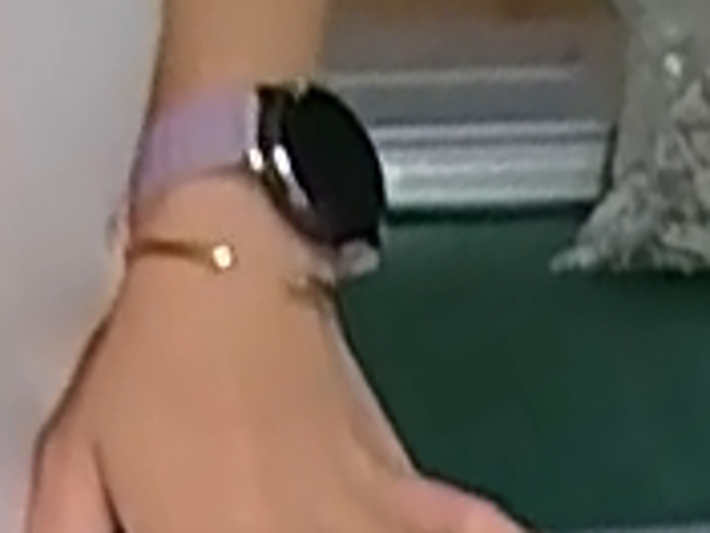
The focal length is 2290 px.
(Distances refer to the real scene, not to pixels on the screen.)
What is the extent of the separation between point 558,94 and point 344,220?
342 millimetres

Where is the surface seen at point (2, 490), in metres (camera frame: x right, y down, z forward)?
(-0.081, 0.052, 0.527)

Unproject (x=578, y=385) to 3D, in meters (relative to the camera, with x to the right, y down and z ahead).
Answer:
(0.080, 0.043, 0.845)

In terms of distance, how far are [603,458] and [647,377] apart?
1.71 inches

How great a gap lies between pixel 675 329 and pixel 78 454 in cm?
32.8

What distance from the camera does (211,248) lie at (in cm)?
57.8

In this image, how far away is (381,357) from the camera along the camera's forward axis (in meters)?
0.830

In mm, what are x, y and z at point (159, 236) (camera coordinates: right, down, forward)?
(-49, -8, 580)

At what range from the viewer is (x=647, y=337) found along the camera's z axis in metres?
0.826

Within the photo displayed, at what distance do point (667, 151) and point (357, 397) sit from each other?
28.0 cm

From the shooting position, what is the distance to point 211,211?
580 mm

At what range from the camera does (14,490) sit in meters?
0.532

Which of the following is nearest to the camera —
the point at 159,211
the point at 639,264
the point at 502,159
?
the point at 159,211

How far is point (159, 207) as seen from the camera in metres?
0.578

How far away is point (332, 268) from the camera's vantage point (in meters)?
0.596

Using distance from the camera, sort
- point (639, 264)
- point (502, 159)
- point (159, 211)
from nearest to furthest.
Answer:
1. point (159, 211)
2. point (639, 264)
3. point (502, 159)

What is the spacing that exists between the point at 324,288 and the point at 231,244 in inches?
1.02

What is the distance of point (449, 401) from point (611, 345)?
0.202ft

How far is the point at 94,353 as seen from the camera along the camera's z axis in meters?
0.544

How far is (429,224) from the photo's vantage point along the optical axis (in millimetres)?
846

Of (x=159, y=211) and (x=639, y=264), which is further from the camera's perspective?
(x=639, y=264)
